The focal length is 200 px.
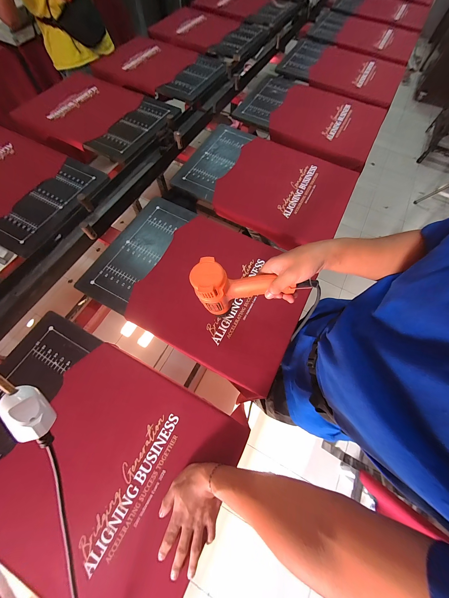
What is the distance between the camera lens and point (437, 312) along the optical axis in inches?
8.14

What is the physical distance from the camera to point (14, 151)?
782mm

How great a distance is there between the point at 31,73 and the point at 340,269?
205.7 centimetres

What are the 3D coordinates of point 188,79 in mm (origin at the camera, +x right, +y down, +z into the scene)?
(-185, -1119, 1042)

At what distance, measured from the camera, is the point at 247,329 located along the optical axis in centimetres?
54.7

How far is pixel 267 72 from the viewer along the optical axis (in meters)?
1.106

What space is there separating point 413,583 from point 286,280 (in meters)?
0.305

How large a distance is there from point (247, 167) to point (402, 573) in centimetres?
96.4

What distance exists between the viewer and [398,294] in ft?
0.897

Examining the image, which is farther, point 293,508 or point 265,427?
point 265,427

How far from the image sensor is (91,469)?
41.7 cm

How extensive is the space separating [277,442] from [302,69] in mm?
2112

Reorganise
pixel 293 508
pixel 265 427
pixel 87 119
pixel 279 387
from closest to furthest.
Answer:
pixel 293 508, pixel 279 387, pixel 87 119, pixel 265 427

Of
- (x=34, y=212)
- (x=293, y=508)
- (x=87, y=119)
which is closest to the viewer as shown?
(x=293, y=508)

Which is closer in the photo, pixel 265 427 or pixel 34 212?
pixel 34 212

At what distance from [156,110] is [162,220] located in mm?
650

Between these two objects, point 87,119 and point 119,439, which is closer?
point 119,439

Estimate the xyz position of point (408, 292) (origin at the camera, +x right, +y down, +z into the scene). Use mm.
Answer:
(230, -8, 256)

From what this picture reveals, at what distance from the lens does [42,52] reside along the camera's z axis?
115.7 cm

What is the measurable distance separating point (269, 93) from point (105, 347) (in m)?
1.343

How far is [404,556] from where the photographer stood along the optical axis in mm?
163

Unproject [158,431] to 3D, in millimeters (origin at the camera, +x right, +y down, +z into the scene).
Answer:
(-145, 294, 452)

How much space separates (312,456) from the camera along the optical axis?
1.205m
